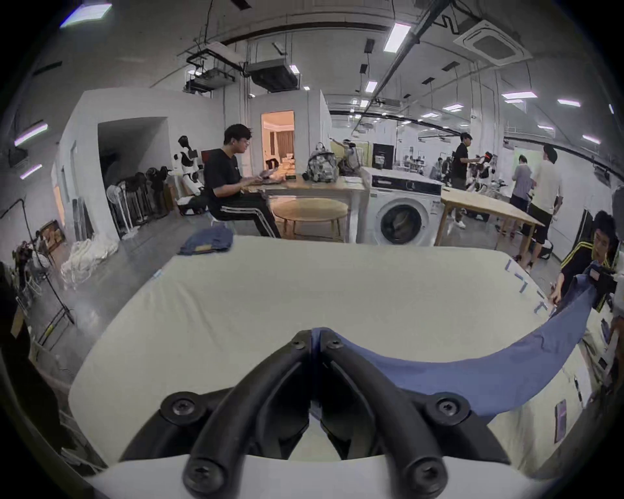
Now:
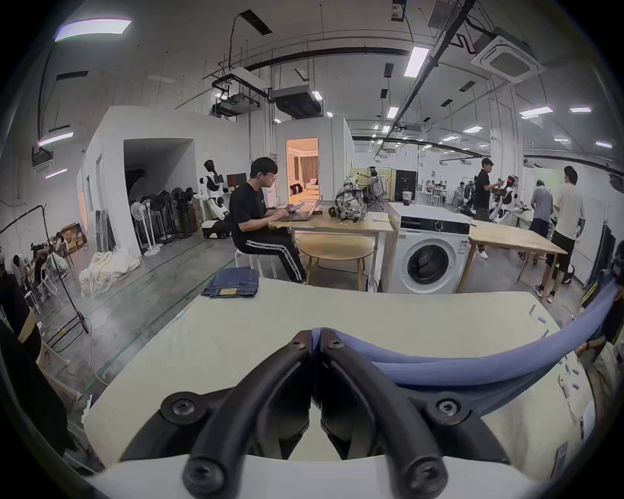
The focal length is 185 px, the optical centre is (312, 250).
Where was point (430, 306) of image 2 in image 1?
[402, 255]
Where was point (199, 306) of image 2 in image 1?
[176, 264]
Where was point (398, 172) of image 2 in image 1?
[375, 145]
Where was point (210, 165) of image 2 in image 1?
[184, 141]
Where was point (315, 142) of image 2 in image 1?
[291, 116]
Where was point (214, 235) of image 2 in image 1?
[190, 211]
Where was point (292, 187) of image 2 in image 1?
[268, 162]
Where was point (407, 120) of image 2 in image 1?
[386, 95]
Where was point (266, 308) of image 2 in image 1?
[240, 259]
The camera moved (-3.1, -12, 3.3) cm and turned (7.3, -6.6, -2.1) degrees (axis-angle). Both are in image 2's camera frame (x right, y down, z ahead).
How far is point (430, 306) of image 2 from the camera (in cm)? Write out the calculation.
Same point in image 1: (402, 255)
Lens distortion: too large to triangulate
Estimated depth ≈ 72.1 cm
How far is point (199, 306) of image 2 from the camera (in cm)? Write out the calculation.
Same point in image 1: (176, 264)
Lens distortion: too large to triangulate
Estimated depth ≈ 72.2 cm
